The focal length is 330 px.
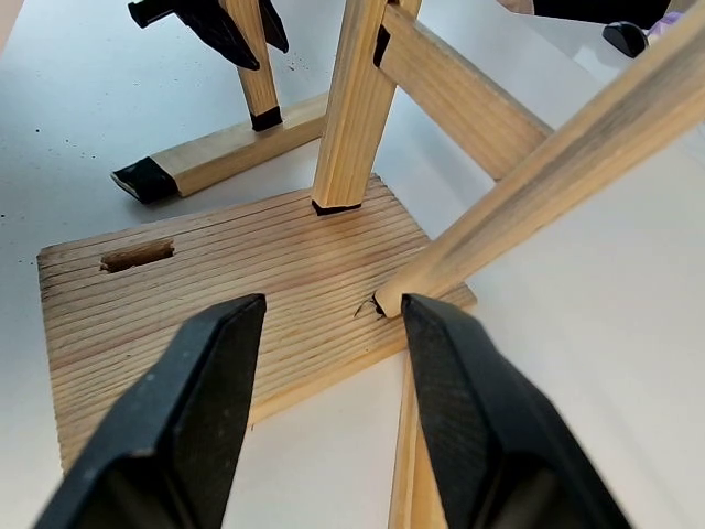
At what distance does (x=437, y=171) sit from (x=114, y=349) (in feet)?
0.938

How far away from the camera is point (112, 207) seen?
0.238m

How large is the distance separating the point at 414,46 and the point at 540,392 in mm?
156

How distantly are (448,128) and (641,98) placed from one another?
7.3 centimetres

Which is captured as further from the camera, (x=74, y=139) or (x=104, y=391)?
(x=74, y=139)

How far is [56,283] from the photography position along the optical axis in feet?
0.579

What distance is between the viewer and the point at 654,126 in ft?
0.284

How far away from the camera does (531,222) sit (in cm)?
12.3

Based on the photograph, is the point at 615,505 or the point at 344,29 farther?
the point at 344,29

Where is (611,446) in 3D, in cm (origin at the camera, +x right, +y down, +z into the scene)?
(15.4, 9.5, 19.4)

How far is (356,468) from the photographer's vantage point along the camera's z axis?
170 millimetres

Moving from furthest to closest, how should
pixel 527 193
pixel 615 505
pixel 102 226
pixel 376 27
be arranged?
pixel 102 226
pixel 376 27
pixel 527 193
pixel 615 505

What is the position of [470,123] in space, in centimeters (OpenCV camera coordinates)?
(5.2, -6.6, 13.9)

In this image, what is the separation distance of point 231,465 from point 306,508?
4.10 inches

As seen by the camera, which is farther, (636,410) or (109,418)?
(636,410)

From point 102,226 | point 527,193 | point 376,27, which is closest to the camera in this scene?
point 527,193

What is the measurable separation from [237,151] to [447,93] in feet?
0.592

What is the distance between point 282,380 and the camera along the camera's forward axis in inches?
6.61

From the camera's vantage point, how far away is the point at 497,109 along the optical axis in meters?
0.129

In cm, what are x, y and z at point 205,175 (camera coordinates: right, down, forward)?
(-10.8, -8.2, 25.7)

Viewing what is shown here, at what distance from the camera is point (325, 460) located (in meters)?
0.170

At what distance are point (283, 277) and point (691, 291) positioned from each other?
13.02 inches

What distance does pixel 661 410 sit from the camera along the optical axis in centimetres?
21.1
